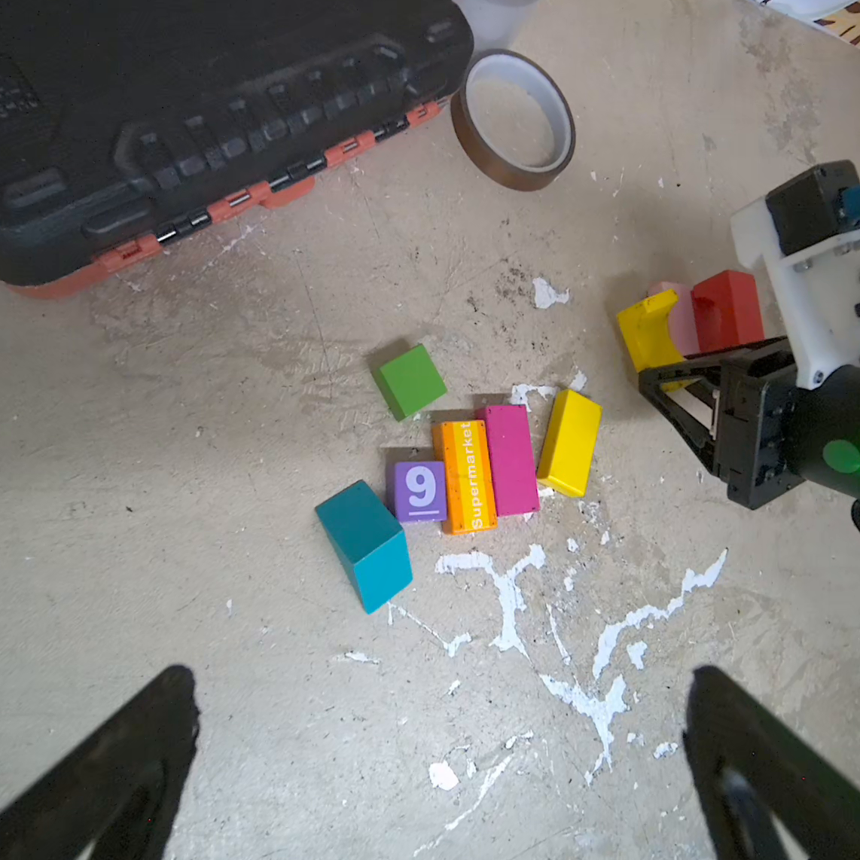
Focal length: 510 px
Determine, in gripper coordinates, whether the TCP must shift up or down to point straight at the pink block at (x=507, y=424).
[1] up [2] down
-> [2]
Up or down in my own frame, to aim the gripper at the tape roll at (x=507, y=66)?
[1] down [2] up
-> [2]
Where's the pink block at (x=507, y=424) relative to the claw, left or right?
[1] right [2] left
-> [1]
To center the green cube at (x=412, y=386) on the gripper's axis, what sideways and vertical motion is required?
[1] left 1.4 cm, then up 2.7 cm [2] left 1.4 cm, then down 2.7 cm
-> [2]
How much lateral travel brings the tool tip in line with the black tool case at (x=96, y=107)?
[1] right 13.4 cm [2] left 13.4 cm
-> [2]
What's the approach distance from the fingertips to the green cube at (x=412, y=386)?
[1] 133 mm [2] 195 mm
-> [2]
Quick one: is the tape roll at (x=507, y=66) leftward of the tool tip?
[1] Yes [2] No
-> [2]
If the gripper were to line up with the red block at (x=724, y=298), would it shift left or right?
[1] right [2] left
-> [1]
